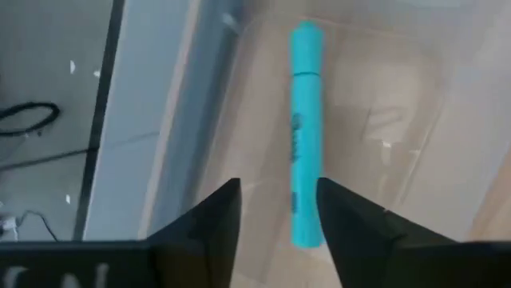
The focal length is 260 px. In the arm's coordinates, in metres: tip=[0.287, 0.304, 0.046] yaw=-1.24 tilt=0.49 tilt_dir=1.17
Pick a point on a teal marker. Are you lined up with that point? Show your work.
Teal marker: at (303, 137)
Spot straight below the gripper: (290, 185)
Error right in the picture ≈ 0.006 m
Error up in the picture ≈ 0.022 m
Picture right, in the arm's axes = (cos(yaw), sin(yaw)) = (cos(-1.24), sin(-1.24)) = (0.325, -0.946)
Picture up, in the arm's axes = (-sin(yaw), cos(yaw)) = (0.946, 0.325)
Move = error right × picture right + error up × picture up = 0.006 × (0.325, -0.946) + 0.022 × (0.946, 0.325) = (0.023, 0.001) m
Target = tip + move = (0.287, 0.304) + (0.023, 0.001) = (0.310, 0.305) m
Length of the move = √(0.023² + 0.001²) = 0.023 m
Lined up (within 0.02 m)? 0.023 ≥ 0.02, so no
